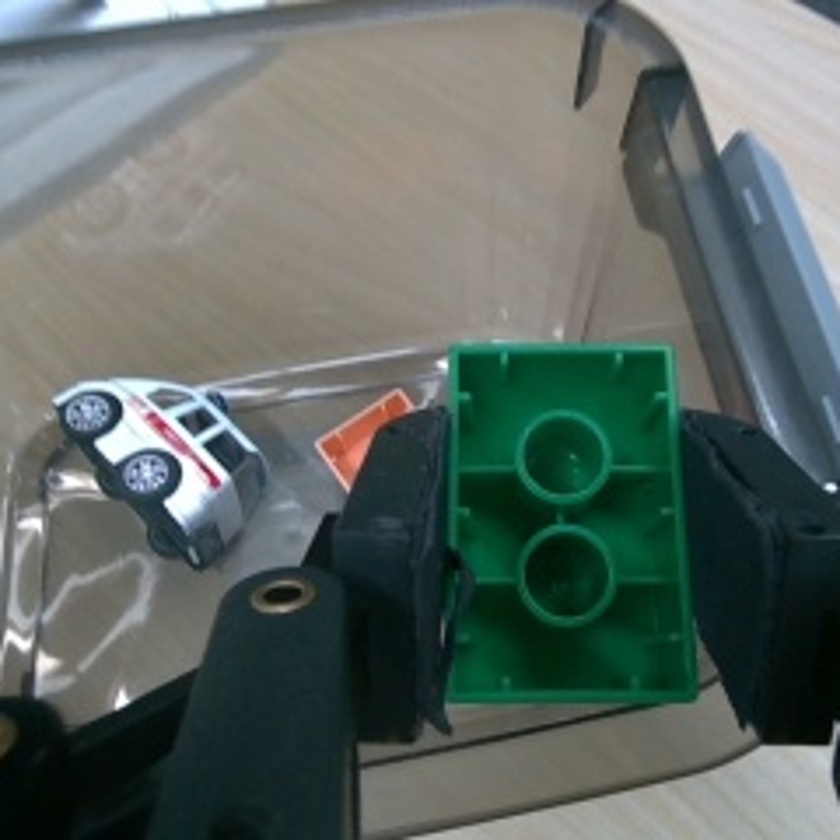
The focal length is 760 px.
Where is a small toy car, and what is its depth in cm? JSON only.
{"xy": [173, 456], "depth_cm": 21.6}
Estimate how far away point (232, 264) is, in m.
0.296
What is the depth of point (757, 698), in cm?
7.5
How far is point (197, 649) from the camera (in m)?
0.238
